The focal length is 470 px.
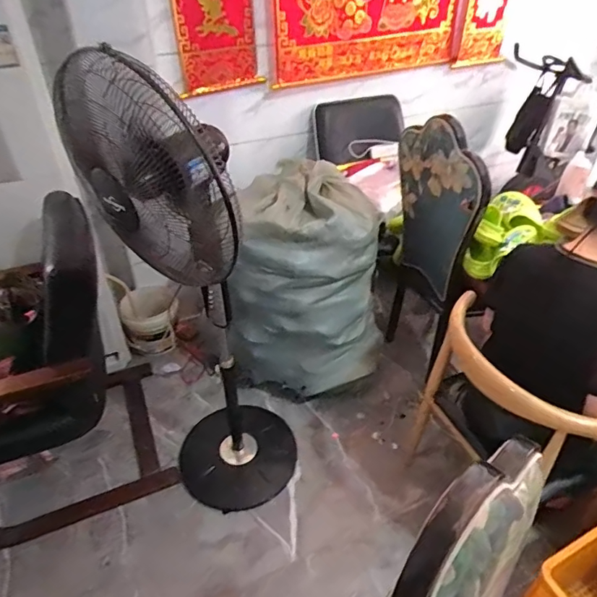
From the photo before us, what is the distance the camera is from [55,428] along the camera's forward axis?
143.0 centimetres

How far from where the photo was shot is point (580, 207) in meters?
1.58

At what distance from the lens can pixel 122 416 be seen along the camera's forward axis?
2.02 metres

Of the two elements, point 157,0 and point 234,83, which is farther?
point 234,83

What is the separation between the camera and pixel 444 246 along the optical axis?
5.747 ft

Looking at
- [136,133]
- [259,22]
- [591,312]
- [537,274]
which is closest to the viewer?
[136,133]

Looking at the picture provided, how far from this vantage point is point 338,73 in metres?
2.31

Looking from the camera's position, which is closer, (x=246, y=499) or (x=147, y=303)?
(x=246, y=499)

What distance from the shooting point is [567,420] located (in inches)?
42.87

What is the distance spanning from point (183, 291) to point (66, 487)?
926mm

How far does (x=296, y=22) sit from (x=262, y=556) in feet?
6.96

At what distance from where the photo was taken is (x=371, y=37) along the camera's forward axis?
2298 mm

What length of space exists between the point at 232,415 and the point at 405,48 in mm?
2021

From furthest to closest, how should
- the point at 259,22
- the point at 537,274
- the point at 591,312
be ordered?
the point at 259,22 > the point at 537,274 > the point at 591,312

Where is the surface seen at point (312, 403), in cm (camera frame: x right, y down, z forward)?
(6.2, 46.4, 208.1)

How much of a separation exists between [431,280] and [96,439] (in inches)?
61.23

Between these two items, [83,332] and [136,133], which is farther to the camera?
[83,332]

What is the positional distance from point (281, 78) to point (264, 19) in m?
0.26

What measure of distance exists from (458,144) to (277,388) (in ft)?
3.90

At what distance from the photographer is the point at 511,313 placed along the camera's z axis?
127.4cm

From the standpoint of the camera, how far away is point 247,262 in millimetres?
1544

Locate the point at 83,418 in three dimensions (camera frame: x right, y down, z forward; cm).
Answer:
(-66.4, 36.9, 145.7)

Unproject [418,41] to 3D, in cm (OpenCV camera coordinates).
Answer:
(62.2, -133.7, 245.5)
